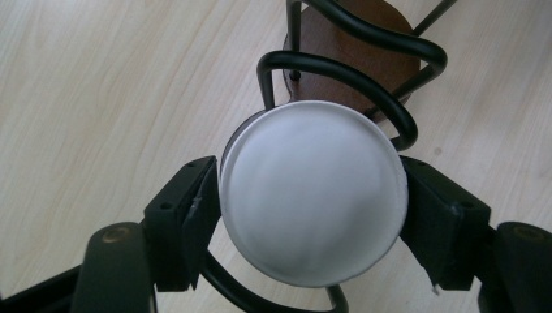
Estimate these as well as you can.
Q1. Tell me if point (432, 201) is farther away than point (537, 18). Yes or no?
A1. No

Q2. What depth does the camera see point (298, 20) at? (Unit: meters) Digits only.
A2. 0.133

Q3. Is point (203, 134) in excess of 0.6 metres from the lens? Yes or no?
A3. No

Q4. Please determine how far apart point (203, 134) and point (69, 149) are. (Unit: meters) Digits only.
A4. 0.110

Q5. What's the distance to point (391, 296) from the camera position? (Unit: meters) Digits only.
A5. 0.219

